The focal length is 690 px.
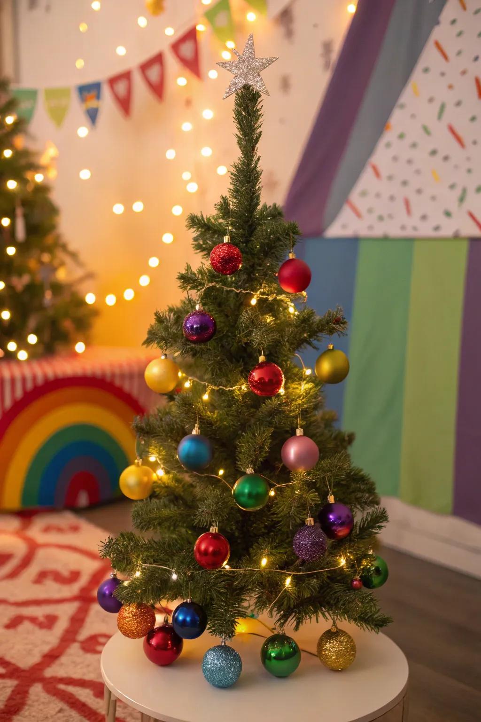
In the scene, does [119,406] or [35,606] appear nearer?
[35,606]

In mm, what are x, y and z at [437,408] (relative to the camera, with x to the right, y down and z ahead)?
(682, 165, 2381)

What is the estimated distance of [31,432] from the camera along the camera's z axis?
2.75 metres

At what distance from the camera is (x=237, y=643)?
1290 millimetres

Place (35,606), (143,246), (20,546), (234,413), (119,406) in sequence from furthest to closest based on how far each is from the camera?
(143,246) → (119,406) → (20,546) → (35,606) → (234,413)

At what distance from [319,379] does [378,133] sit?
4.79 feet

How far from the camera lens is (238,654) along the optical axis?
1200 millimetres

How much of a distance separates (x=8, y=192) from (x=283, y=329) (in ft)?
7.18

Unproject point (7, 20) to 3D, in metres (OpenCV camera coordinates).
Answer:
(-1.29, -1.89, 3.82)

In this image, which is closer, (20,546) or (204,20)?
(20,546)

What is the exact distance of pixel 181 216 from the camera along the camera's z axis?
3377 millimetres

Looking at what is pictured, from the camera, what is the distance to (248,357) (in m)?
1.34

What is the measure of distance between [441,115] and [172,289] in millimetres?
1591

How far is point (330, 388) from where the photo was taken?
2713 millimetres

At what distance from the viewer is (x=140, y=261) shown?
3580mm

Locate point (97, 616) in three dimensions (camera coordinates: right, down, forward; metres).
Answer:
(-0.40, 0.73, 1.95)

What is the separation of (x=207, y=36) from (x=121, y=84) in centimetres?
48

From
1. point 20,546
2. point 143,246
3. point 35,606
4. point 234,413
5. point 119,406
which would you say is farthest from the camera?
point 143,246

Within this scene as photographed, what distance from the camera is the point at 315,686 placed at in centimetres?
114

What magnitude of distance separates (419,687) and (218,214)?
48.2 inches

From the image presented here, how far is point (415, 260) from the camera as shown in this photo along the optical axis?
2.42 metres

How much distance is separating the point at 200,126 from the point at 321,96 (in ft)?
2.32

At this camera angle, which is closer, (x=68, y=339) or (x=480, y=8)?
(x=480, y=8)
